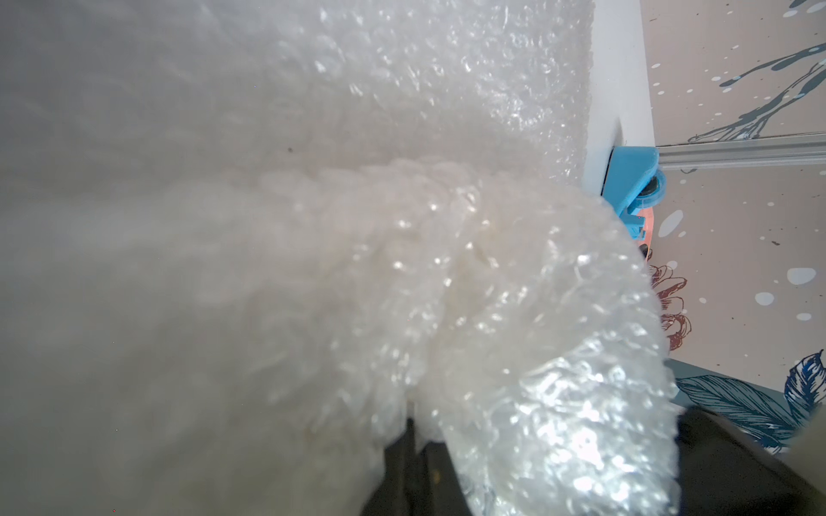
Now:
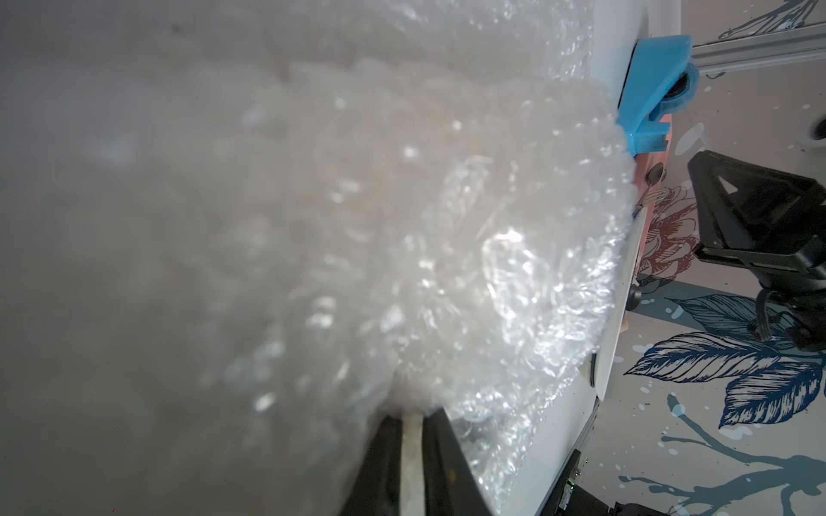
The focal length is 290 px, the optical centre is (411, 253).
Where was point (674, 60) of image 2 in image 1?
[645, 167]
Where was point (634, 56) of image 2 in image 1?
[611, 160]
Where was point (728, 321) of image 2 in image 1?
[724, 405]
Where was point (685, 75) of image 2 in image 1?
[655, 178]
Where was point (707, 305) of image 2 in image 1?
[702, 386]
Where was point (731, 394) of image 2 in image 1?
hidden
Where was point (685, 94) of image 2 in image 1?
[657, 193]
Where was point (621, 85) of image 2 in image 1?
[602, 182]
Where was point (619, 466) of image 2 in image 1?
out of view
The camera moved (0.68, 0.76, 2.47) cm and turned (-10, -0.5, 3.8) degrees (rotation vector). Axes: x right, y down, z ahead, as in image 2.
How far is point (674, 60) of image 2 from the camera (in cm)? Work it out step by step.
Match in image 1: (645, 167)
Lens distortion: small, but non-square pixels can throw off triangulation
Depth by eye ≈ 26.4 cm
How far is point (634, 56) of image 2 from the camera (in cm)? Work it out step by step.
Match in image 1: (611, 160)
Lens distortion: small, but non-square pixels can throw off triangulation
Depth by eye ≈ 28.5 cm
